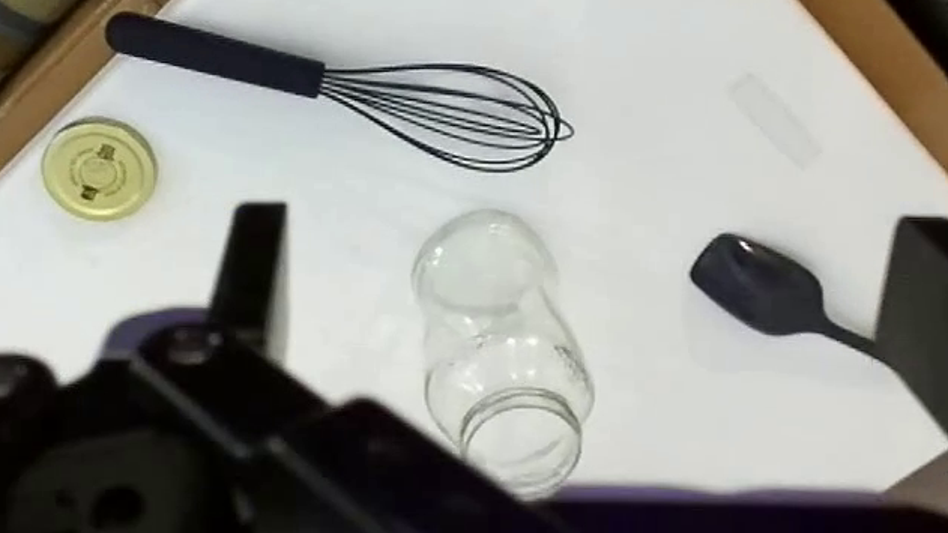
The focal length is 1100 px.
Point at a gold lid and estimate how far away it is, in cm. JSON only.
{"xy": [98, 167], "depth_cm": 66.0}
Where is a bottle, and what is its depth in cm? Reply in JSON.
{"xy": [502, 350], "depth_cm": 56.4}
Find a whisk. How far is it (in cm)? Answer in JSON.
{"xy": [289, 69], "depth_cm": 61.7}
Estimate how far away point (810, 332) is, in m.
0.712
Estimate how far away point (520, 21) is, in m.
0.630
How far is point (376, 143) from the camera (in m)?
0.659
